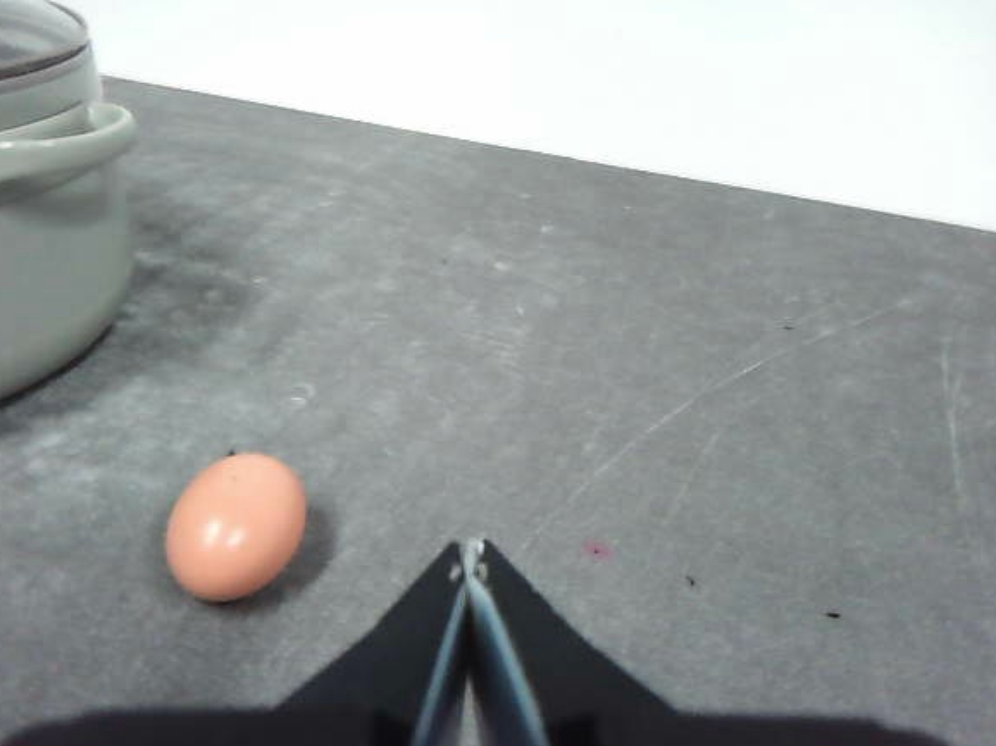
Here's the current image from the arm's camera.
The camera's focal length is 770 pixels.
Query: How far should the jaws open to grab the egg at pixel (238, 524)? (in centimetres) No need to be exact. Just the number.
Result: 4
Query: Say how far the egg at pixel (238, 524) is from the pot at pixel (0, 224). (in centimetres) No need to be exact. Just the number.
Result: 15
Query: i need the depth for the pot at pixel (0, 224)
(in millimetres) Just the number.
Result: 286
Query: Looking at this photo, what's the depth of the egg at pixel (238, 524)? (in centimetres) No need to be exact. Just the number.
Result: 25
